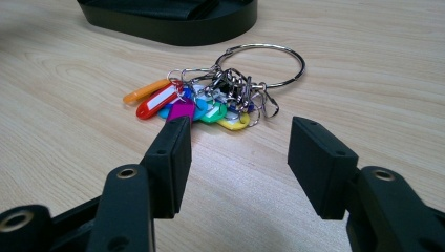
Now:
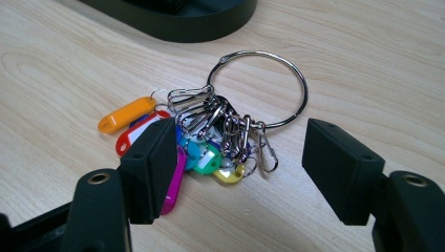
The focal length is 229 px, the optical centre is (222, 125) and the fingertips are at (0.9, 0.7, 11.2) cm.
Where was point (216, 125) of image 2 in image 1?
[222, 89]
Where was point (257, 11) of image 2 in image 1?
[258, 22]
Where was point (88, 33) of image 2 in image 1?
[121, 47]
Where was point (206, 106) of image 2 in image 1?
[213, 77]
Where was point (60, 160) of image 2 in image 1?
[89, 125]
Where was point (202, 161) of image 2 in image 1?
[209, 113]
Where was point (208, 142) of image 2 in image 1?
[215, 99]
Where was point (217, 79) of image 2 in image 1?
[225, 65]
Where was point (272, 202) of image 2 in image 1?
[276, 143]
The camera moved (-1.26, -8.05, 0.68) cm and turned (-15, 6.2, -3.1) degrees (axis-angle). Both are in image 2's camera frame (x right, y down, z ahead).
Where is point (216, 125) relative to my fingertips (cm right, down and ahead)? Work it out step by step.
Same point in image 1: (222, 89)
Lens distortion: small
Corrected for the turn = (222, 89) rotated by (15, -6.2, 3.1) degrees = (200, 22)
Disparity in y = 22 - 125 = -103 px
Pixels from centre = 22 - 125 = -103 px
Depth = (focal length * move down - pixels from centre * move ahead) / disparity = (229 * (-8.05) - (-103) * 0.68) / (-103) = (-1843.45 - (-70.04)) / (-103) = -1773.41 / (-103) = 17.2 cm
Right of the camera = (x - centre x) * depth / focal length = (216 - 222) * 17.2 / 229 = -0.5 cm
Down from the camera = (y - centre y) * depth / focal length = (125 - 125) * 17.2 / 229 = 0.0 cm
Offset = (right, down, depth) - fingertips = (-0.5, 0.0, 17.2) - (0.9, 0.7, 11.2) = (-1.4, -0.7, 6.0) cm
Between the fingers? no
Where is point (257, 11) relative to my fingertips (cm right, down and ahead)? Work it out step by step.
Same point in image 1: (258, 22)
Lens distortion: small
Corrected for the turn = (258, 22) rotated by (15, -6.2, 3.1) degrees = (245, -58)
Disparity in y = -58 - 11 = -69 px
Pixels from centre = -58 - 125 = -183 px
Depth = (focal length * move down - pixels from centre * move ahead) / disparity = (229 * (-8.05) - (-183) * 0.68) / (-69) = (-1843.45 - (-124.44)) / (-69) = -1719.01 / (-69) = 24.9 cm
Right of the camera: about 3.9 cm
Down from the camera: about -12.6 cm
Offset = (right, down, depth) - fingertips = (3.9, -12.6, 24.9) - (0.9, 0.7, 11.2) = (3.0, -13.3, 13.7) cm
Between the fingers? no
